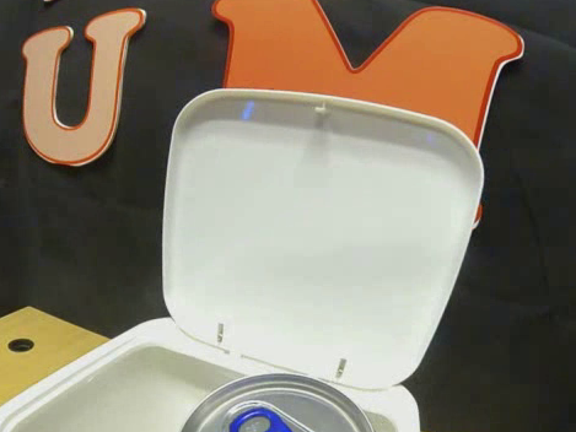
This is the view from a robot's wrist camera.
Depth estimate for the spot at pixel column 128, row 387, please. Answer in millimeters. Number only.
224

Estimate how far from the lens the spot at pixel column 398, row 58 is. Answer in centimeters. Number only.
37.4

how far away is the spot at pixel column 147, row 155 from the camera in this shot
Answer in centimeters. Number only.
49.8

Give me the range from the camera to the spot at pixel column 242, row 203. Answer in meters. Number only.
0.229

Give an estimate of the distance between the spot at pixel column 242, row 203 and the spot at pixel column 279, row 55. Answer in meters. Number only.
0.271

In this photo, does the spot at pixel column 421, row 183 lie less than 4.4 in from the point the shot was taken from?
No.

